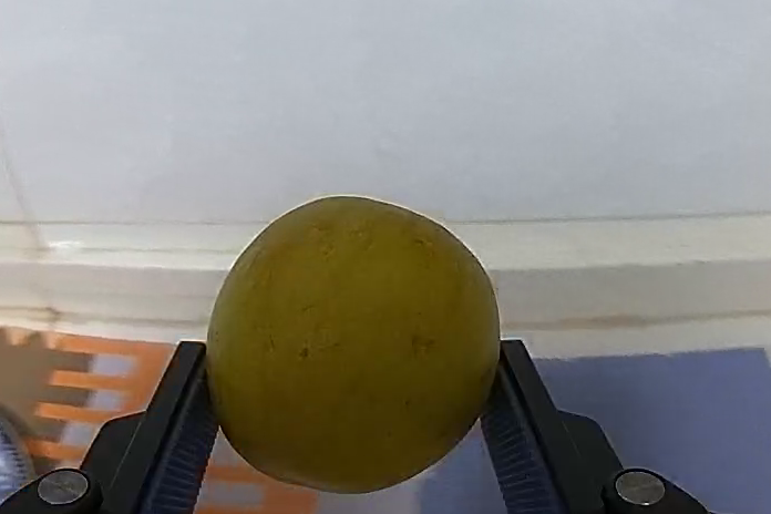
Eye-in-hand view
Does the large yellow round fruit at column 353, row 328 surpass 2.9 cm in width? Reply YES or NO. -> YES.
